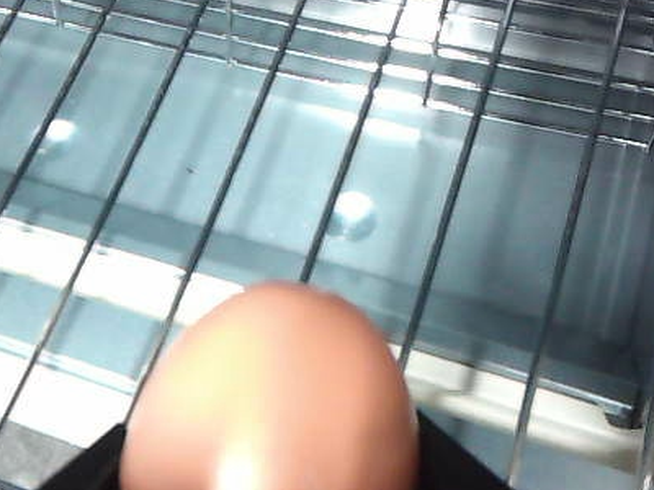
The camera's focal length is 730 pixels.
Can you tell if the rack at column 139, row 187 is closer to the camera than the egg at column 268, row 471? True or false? False
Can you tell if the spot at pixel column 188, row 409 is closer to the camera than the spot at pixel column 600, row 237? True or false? True
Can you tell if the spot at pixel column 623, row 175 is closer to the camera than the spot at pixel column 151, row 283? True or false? False
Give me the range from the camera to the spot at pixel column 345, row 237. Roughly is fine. About 0.21 meters.
